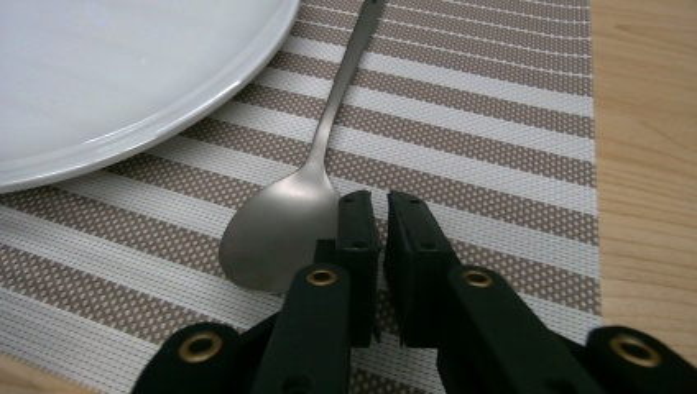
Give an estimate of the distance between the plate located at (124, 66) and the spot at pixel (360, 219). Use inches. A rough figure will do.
5in.
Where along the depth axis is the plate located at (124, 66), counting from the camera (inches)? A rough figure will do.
6in.
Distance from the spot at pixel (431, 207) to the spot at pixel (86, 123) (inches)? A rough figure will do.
5in.
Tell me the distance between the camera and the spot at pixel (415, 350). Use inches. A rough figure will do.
4in.
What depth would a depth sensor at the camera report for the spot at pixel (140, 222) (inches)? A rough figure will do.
5in.
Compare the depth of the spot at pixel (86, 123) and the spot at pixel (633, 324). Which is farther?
The spot at pixel (86, 123).
